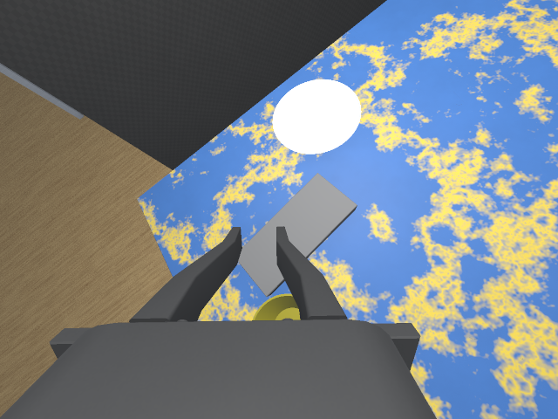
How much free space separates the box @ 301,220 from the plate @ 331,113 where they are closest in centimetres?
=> 3.9 centimeters
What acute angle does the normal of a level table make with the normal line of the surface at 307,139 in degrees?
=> 0°
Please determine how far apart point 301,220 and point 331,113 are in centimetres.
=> 19.8 centimeters
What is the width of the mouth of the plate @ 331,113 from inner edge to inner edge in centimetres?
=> 14.5 centimeters
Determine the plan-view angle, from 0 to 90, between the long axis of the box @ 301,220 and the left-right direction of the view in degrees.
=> 43°
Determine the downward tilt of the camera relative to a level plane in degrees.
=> 70°
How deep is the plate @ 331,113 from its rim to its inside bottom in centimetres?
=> 0.9 centimeters
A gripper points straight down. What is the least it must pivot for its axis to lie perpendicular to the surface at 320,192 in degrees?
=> 0°
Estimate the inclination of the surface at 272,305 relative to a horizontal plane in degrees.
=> 60°
